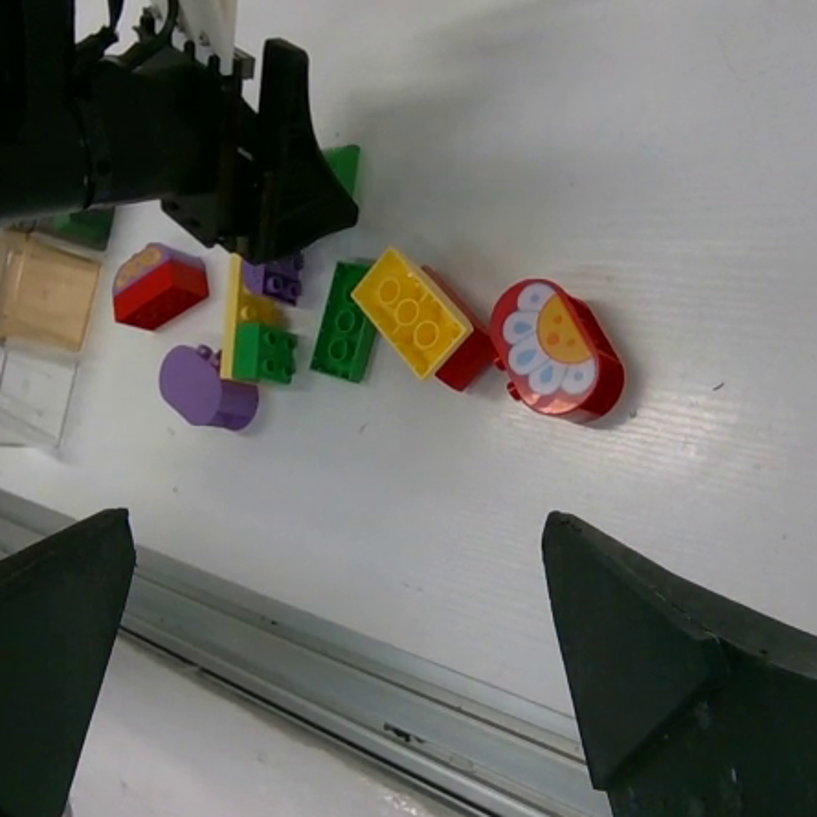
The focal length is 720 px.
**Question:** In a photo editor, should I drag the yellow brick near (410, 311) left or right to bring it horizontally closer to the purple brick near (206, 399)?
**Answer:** left

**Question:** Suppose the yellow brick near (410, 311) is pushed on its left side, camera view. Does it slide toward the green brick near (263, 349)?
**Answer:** no

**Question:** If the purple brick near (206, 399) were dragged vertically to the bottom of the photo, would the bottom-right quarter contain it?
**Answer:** no

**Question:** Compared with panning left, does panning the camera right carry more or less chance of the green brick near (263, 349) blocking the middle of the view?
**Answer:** less

